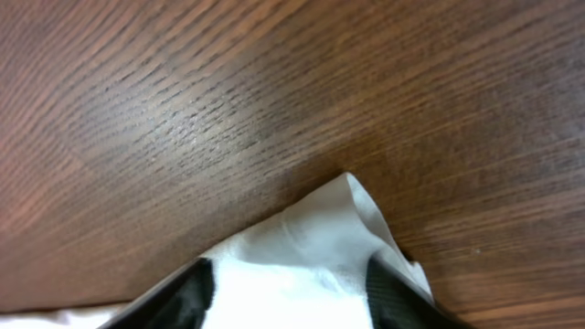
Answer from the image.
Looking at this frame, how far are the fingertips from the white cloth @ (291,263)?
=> about 1.4 centimeters
